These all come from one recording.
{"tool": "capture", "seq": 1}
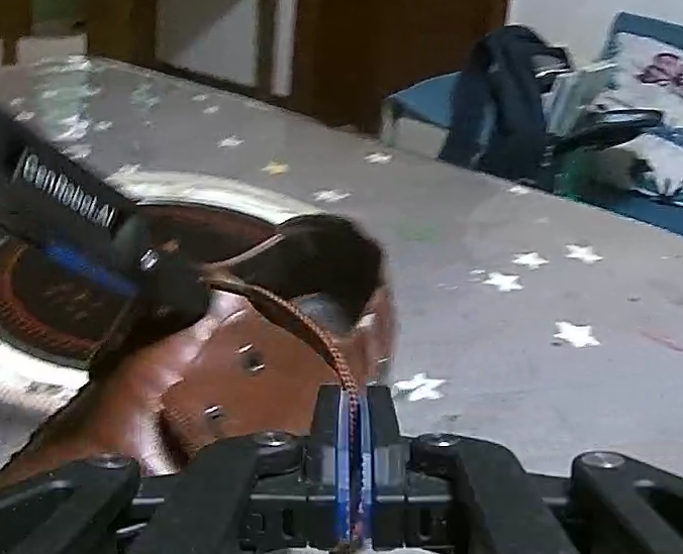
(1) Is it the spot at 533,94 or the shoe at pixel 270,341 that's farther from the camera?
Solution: the spot at 533,94
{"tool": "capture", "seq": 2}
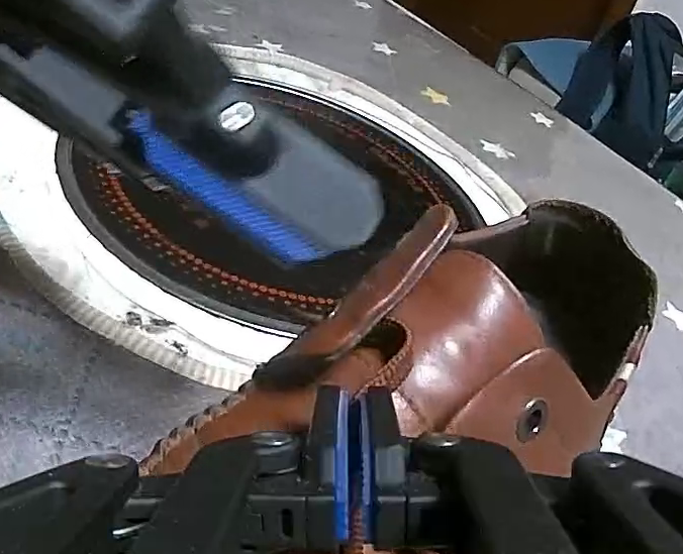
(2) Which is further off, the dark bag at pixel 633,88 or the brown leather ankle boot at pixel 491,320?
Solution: the dark bag
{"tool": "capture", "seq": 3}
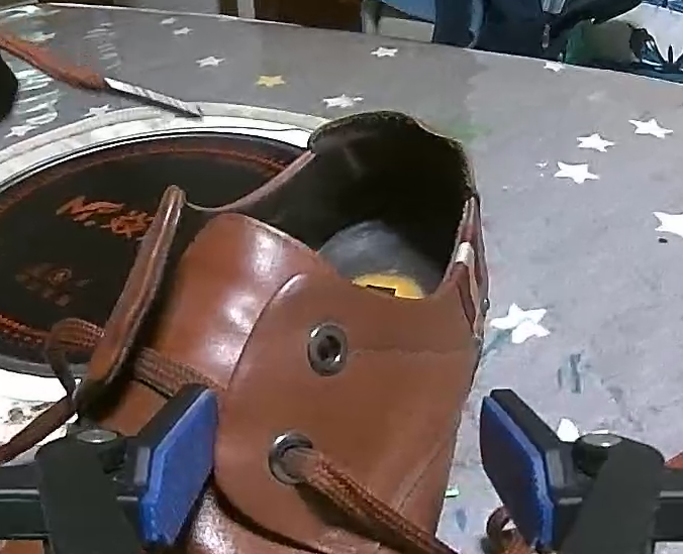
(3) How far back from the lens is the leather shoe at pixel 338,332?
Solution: around 6.8 inches
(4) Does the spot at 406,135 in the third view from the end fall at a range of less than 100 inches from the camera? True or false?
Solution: true
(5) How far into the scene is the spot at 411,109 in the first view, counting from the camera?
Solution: around 58.2 inches
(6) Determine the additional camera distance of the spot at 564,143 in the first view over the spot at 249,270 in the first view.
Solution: around 39.9 inches
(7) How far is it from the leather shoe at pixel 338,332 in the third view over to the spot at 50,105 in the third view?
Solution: around 17.8 inches
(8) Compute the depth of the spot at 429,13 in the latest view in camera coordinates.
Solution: around 52.2 inches
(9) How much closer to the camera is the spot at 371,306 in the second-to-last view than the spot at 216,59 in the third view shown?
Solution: 16.7 inches
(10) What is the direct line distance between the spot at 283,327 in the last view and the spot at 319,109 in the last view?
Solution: around 13.7 inches
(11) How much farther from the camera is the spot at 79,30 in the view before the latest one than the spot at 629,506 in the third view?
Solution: 1.8 inches
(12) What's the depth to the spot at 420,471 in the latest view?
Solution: around 7.3 inches
